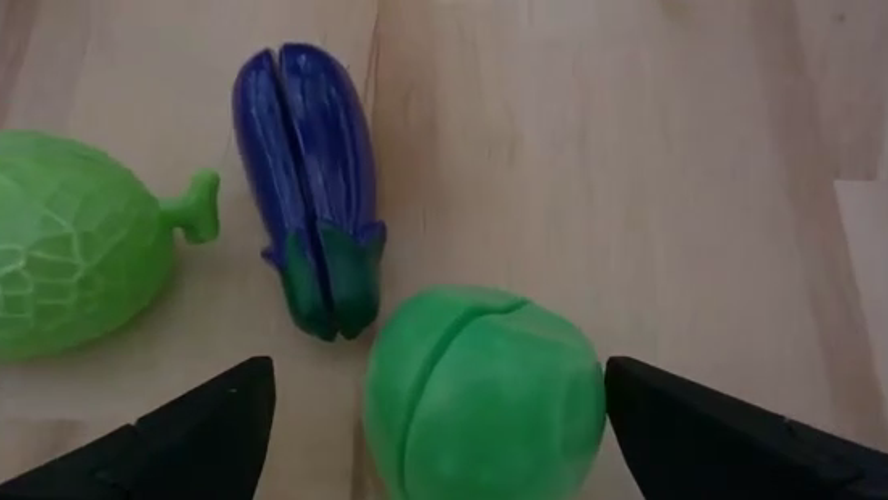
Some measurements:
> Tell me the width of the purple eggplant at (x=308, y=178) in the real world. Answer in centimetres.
2.9 cm
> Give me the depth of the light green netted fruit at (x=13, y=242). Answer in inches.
4.0 in
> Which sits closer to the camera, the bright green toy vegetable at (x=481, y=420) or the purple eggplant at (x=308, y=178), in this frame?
the bright green toy vegetable
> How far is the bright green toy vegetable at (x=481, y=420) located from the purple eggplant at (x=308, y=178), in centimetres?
6.8 cm
